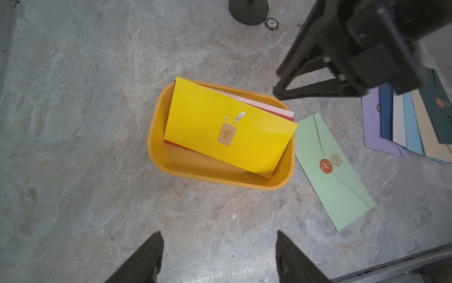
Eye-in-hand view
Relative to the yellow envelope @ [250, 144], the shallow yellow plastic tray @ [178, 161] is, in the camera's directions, 13.4 centimetres left, 3.0 centimetres down and 2.3 centimetres forward.
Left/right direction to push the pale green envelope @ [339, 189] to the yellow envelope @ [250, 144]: left.
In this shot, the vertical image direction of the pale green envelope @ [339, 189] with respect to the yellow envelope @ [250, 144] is down.
